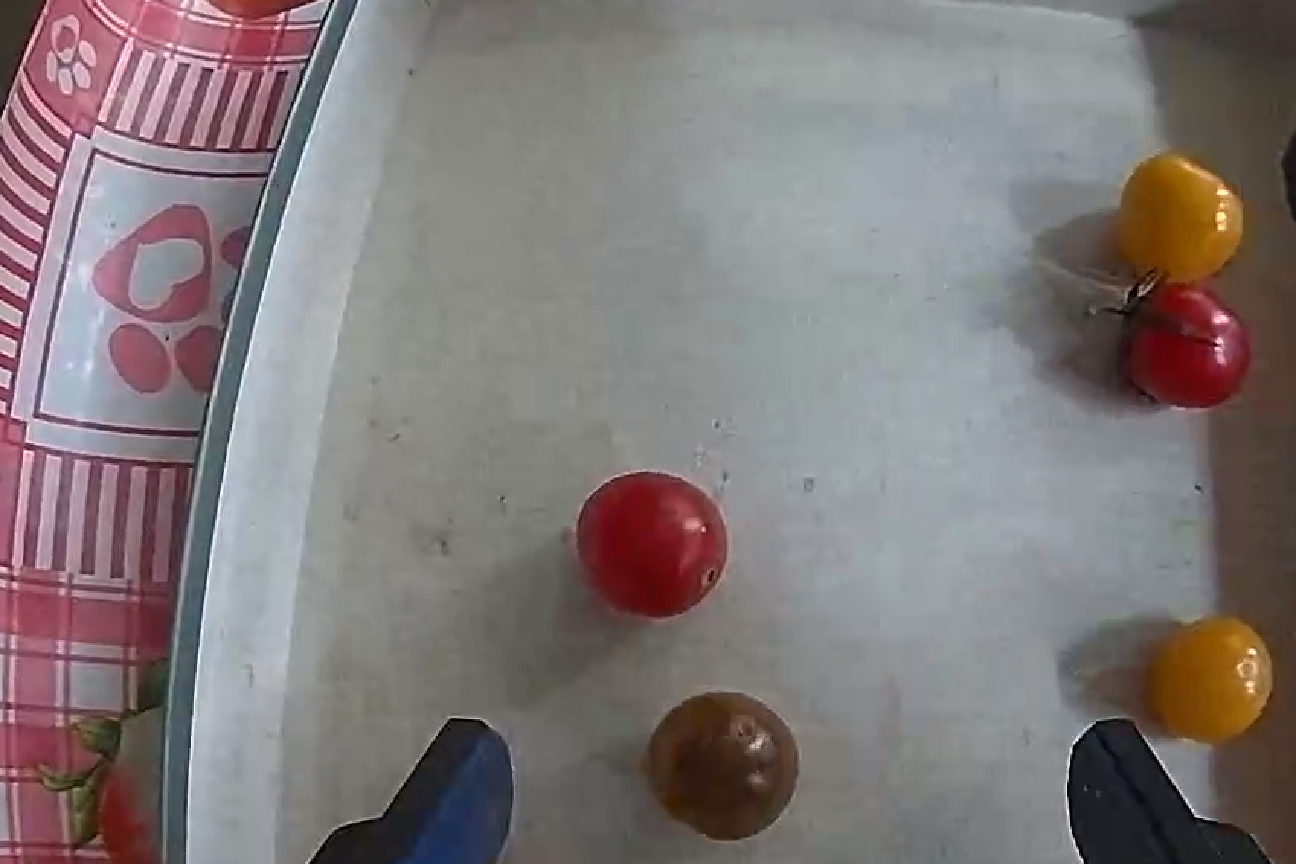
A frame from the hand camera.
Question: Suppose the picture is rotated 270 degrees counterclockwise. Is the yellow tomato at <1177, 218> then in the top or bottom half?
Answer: bottom

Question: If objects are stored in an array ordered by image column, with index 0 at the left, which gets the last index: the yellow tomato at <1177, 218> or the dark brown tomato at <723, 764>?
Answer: the yellow tomato

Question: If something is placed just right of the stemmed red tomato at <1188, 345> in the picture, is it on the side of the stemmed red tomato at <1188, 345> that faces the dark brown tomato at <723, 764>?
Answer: no

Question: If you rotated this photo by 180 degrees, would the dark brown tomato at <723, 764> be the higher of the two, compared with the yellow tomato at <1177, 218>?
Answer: yes

